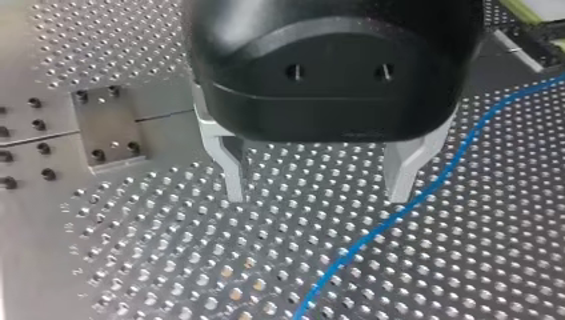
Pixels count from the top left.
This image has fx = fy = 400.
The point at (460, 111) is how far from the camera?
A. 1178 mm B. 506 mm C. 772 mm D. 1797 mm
B
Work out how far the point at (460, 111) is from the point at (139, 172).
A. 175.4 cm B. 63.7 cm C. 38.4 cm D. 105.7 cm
C
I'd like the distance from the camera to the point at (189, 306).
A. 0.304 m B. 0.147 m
A
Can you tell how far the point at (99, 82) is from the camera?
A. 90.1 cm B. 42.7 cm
B
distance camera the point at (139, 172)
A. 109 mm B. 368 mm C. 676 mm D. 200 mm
B
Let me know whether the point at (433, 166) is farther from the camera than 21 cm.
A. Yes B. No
A
